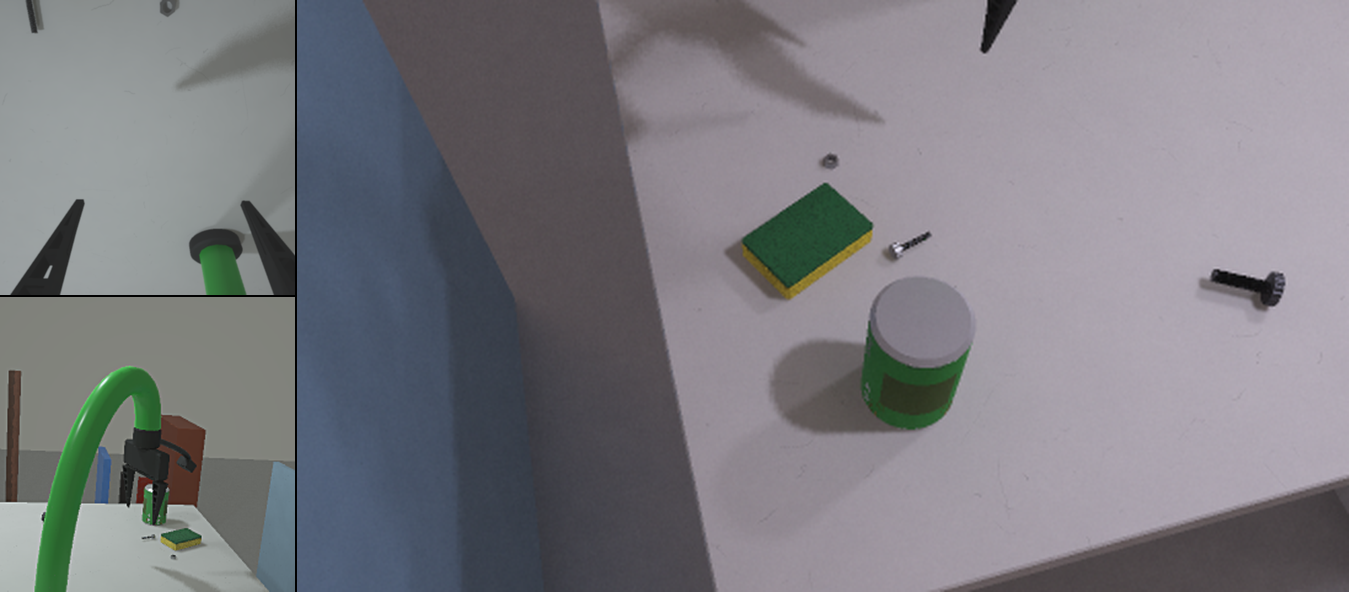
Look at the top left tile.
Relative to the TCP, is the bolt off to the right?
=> no
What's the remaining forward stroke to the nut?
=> 12.2 cm
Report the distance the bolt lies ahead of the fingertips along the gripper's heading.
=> 12.1 cm
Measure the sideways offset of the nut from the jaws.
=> 0.9 cm right
